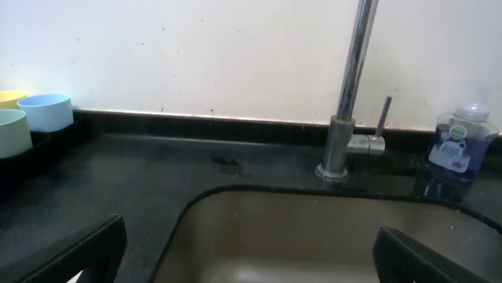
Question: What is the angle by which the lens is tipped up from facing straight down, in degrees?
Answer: 62

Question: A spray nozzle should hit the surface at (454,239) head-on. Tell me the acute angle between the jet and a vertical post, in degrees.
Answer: 78

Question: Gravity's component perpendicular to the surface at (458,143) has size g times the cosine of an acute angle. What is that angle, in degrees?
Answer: 90

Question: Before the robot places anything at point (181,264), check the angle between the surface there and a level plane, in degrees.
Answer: 85

